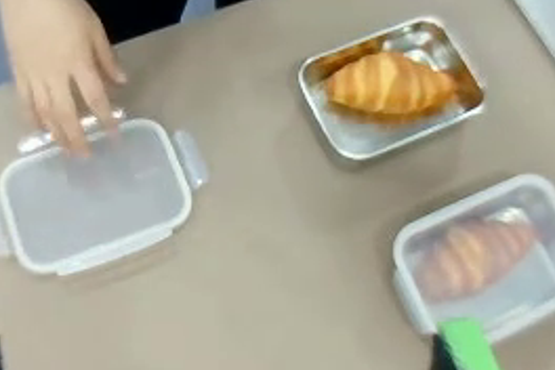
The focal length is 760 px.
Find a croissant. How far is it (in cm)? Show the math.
Position in the image: (383, 83)
Endpoints: (326, 85), (455, 85)
Size in the image = 455 − 326 = 129 px
Real size ≈ 14.0 cm
Depth = focal length × real size ÷ size in the image = 760 × 14.0 ÷ 129 = 82.5 cm
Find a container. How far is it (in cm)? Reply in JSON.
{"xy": [520, 293], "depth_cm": 73.7}
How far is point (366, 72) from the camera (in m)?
0.799
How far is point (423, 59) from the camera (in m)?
0.848
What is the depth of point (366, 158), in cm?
77.1
